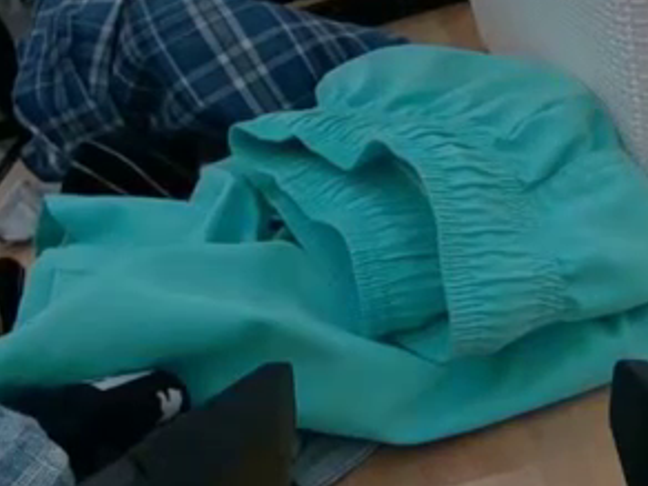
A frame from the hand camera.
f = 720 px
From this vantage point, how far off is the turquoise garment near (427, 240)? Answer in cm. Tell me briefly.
27.8 cm.

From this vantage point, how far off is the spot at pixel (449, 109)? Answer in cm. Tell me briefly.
32.3 cm.

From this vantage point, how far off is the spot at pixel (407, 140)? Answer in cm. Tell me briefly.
28.8 cm.

